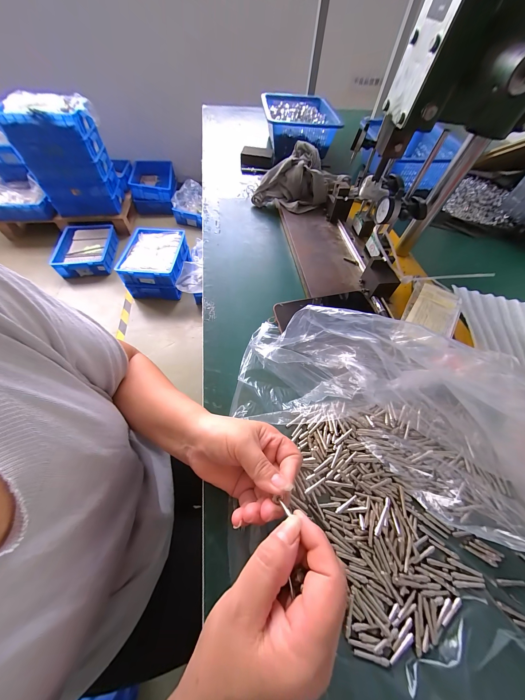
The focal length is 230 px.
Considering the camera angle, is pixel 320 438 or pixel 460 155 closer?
pixel 320 438

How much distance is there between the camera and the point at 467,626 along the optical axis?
0.204 m

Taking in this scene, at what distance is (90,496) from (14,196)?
2.461 m

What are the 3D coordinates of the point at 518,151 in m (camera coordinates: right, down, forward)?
(0.627, -0.487, 0.554)

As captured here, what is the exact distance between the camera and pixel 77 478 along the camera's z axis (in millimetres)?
190

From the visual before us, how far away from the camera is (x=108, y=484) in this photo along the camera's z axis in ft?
0.732

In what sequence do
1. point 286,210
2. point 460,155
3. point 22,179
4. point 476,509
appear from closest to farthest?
point 476,509 < point 460,155 < point 286,210 < point 22,179

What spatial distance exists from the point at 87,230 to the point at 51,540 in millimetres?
2100

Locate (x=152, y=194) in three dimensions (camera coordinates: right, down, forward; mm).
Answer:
(-915, -1302, 1892)

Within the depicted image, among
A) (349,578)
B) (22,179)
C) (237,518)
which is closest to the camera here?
(237,518)

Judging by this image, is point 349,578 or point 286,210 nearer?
point 349,578

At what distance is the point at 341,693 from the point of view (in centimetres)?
18.2

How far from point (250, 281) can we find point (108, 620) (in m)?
0.524

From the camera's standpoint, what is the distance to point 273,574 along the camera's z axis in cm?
14.5

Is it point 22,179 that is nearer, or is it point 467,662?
point 467,662

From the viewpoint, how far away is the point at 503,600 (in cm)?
22.0

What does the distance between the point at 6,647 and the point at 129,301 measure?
1.513m

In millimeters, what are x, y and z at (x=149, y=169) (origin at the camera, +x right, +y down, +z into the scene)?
(-1074, -1720, 2156)

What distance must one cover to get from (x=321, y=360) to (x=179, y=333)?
110.1cm

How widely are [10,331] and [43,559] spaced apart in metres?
0.166

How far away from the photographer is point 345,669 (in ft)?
0.618

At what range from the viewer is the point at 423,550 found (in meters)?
0.236

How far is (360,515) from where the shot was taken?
0.241 meters
